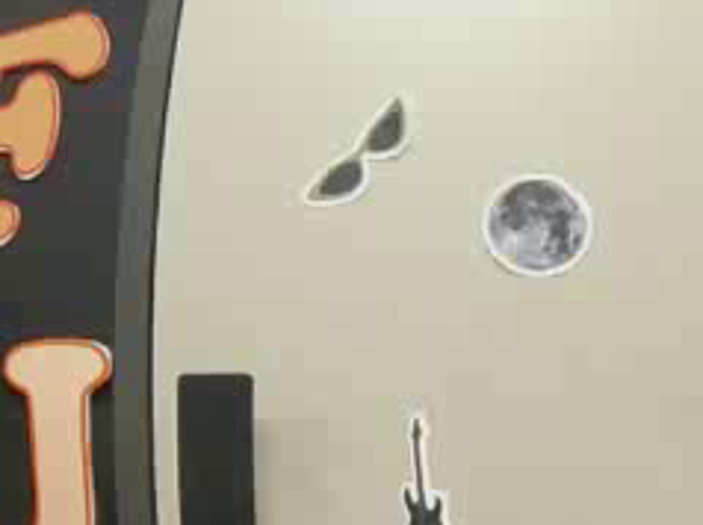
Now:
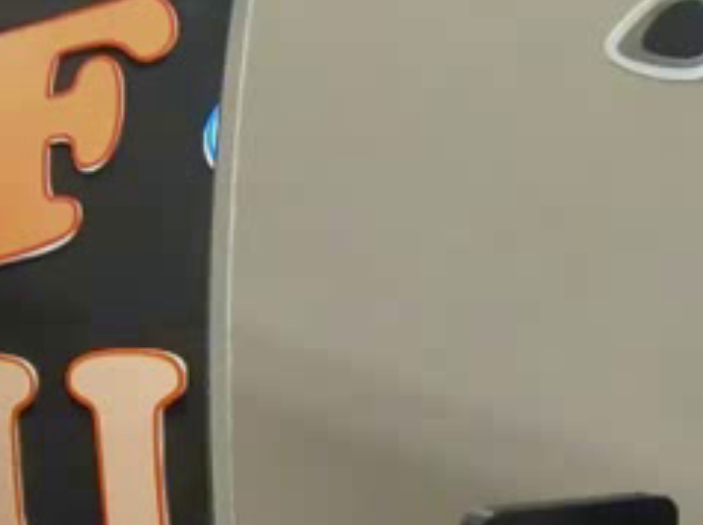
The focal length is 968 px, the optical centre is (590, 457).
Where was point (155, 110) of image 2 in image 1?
[86, 124]
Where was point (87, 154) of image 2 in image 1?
[25, 163]
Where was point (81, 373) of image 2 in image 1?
[16, 361]
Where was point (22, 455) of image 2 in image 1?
out of view
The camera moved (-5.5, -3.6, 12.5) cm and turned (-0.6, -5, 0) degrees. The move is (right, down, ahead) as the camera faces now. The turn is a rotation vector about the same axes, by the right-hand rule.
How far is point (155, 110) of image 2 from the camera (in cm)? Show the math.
In image 1: (86, 124)
Lens distortion: too large to triangulate
Depth: about 75.6 cm
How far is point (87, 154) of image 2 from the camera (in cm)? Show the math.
In image 1: (25, 163)
Lens distortion: too large to triangulate
Depth: about 75.9 cm
